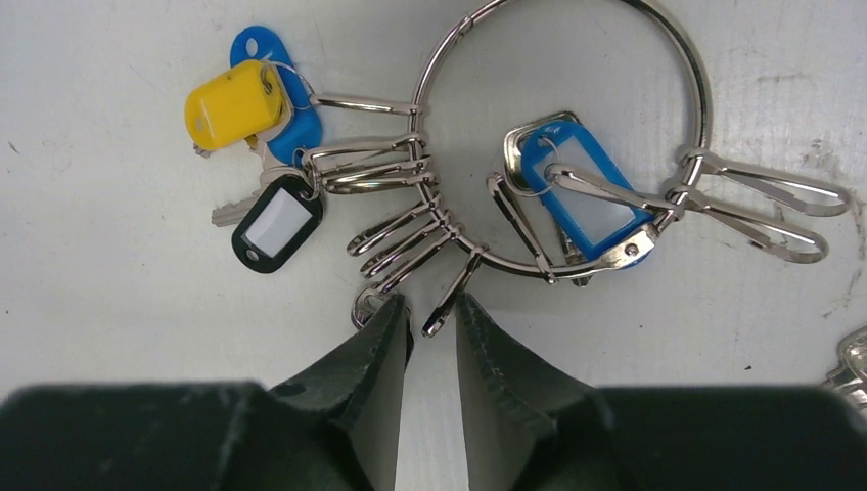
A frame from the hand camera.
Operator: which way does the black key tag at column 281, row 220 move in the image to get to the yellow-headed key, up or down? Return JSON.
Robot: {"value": "up"}
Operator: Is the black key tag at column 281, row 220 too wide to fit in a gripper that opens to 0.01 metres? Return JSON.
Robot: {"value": true}
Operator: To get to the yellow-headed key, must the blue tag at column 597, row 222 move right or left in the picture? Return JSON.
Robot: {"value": "left"}
